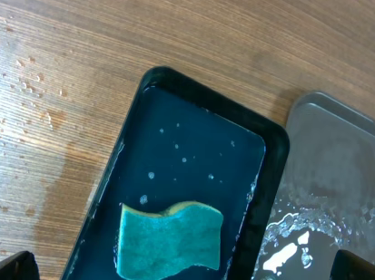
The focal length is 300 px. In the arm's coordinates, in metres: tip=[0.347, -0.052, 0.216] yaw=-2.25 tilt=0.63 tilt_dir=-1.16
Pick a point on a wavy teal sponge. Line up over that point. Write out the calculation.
Wavy teal sponge: pixel (165, 239)
Spot straight below the gripper: (114, 212)
Offset right in the image ≈ 0.048 m
Offset up in the image ≈ -0.026 m
Image right, in the arm's axes = (cos(yaw), sin(yaw)) = (cos(-2.25), sin(-2.25)) = (-0.628, -0.778)
Image up, in the arm's axes = (-sin(yaw), cos(yaw)) = (0.778, -0.628)
Move = offset right × image right + offset up × image up = 0.048 × (-0.628, -0.778) + (-0.026) × (0.778, -0.628) = (-0.050, -0.021) m
Goal = tip + move = (0.347, -0.052) + (-0.050, -0.021) = (0.297, -0.073) m
Length of the move = √((-0.050)² + (-0.021)²) = 0.054 m
Lined up already (within 0.02 m)? 0.054 ≥ 0.02, so no
